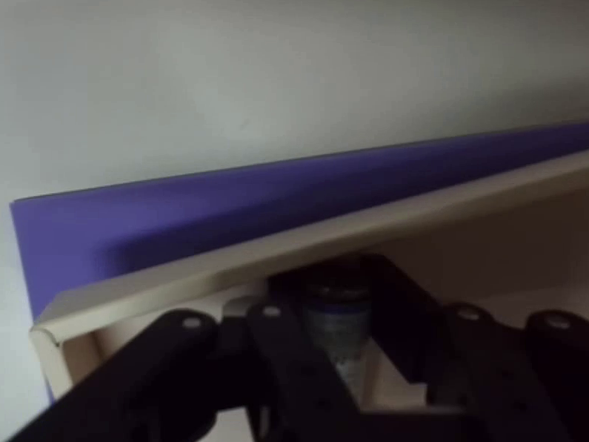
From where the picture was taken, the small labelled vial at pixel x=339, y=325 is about 151 mm away.
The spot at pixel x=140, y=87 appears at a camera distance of 191 mm.
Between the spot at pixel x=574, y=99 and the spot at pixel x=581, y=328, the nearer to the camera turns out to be the spot at pixel x=581, y=328.
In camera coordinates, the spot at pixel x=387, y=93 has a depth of 194 mm.
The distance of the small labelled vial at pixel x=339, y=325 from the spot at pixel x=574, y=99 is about 117 mm.
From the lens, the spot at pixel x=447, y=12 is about 191 mm away.
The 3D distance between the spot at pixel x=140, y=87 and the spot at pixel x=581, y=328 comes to 152 mm.
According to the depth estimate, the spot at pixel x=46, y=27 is 187 mm from the camera.
